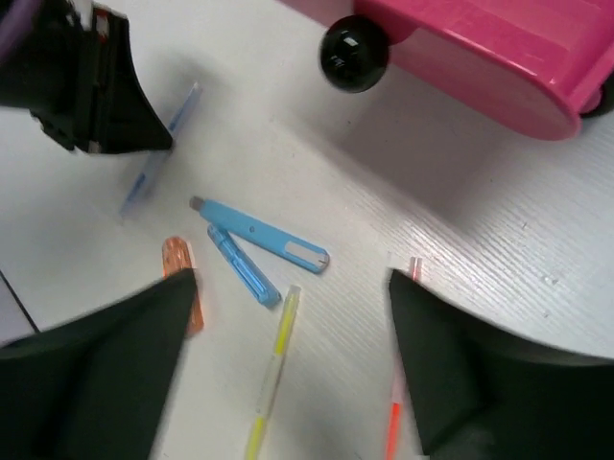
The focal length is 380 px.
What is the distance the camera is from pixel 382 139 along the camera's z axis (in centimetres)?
29.5

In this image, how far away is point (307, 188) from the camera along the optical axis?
0.308 meters

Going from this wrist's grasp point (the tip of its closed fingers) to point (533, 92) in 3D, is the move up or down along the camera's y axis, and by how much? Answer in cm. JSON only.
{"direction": "up", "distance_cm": 6.3}

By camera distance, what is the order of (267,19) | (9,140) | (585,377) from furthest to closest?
(9,140) > (267,19) > (585,377)

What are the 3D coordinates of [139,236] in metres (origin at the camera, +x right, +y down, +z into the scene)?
(-0.159, 0.000, 0.354)

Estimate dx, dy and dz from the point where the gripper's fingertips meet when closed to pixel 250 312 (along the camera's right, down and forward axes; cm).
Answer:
(-3.9, 4.6, 15.5)

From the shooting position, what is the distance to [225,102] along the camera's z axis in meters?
0.350

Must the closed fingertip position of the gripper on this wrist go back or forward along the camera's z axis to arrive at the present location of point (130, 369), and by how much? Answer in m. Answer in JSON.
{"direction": "back", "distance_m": 0.058}

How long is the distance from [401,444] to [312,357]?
0.273ft

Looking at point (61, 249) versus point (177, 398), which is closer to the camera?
point (177, 398)

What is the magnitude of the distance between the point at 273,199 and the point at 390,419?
0.617ft

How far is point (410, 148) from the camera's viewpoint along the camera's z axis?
28.7cm

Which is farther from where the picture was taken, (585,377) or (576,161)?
(576,161)

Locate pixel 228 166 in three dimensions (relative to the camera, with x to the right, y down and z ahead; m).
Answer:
(-0.070, -0.062, 0.336)

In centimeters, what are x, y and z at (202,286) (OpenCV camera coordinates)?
(-9.0, 4.3, 32.3)

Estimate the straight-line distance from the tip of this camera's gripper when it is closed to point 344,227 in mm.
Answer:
149

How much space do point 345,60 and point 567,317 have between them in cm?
21.1

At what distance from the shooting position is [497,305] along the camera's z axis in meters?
0.249

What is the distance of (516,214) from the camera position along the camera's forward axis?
255 millimetres

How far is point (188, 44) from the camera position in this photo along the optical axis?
0.378 meters

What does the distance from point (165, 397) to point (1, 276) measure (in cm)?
40.7

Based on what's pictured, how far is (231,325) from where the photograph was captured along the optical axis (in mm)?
308

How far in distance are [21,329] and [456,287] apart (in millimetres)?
416

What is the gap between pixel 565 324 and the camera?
0.235 metres

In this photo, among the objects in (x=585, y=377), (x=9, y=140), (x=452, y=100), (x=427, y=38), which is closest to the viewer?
(x=585, y=377)

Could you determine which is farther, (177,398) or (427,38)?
(177,398)

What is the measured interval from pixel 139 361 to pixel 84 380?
0.93 inches
